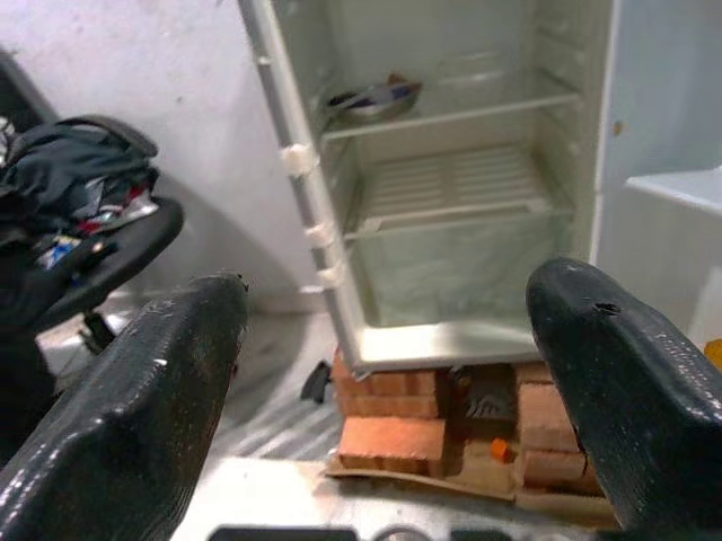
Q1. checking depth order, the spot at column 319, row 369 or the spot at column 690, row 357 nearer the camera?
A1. spot at column 690, row 357

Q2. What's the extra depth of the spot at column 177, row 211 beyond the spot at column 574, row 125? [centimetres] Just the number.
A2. 37.4

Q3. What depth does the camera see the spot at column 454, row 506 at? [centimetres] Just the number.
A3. 84.9

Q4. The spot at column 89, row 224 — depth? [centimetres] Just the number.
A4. 96.8

